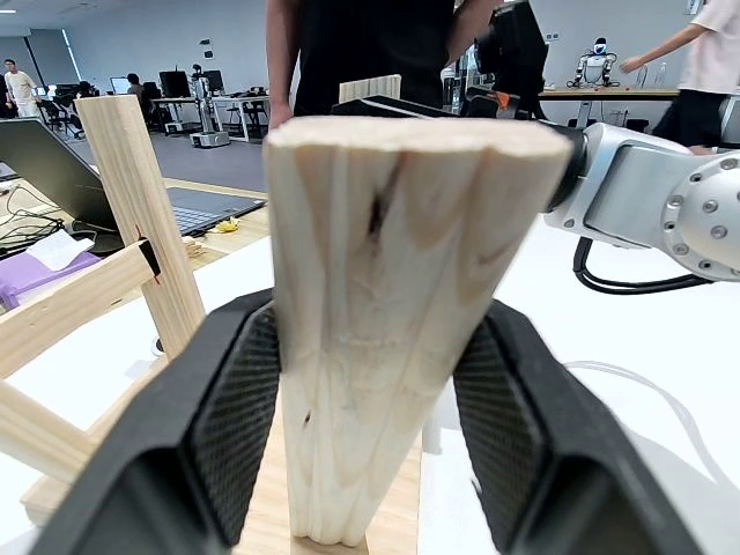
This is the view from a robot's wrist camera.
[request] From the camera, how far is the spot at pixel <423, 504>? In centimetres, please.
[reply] 19.9 centimeters or so.
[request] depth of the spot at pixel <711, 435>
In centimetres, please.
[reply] 24.9 centimeters, roughly.
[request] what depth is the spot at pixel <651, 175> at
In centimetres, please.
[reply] Depth: 17.0 centimeters.
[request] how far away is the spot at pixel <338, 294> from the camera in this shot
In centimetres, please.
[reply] Roughly 7.1 centimeters.
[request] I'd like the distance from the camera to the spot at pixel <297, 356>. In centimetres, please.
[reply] Depth: 8.2 centimeters.
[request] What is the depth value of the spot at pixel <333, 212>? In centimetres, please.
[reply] Looks like 6.0 centimeters.
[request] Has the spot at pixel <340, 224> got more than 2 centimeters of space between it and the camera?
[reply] Yes.
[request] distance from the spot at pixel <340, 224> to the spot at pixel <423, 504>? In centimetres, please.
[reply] 19.6 centimeters
